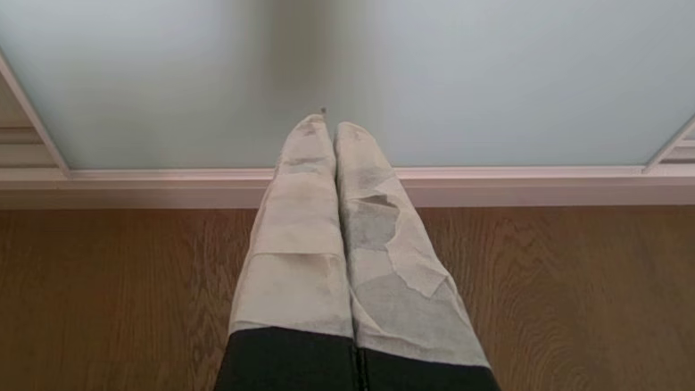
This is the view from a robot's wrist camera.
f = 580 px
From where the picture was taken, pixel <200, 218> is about 0.866 m away.
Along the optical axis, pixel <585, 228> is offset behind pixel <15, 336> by 0.199 m.
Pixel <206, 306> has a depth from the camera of 0.801 m.
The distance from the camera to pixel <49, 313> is 0.765 m.
